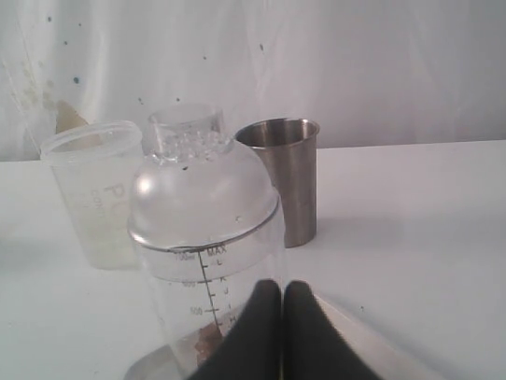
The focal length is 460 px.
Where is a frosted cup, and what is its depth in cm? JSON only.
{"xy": [94, 159], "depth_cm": 44.7}
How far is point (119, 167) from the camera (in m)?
0.47
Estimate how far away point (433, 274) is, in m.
0.43
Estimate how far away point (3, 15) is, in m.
0.78
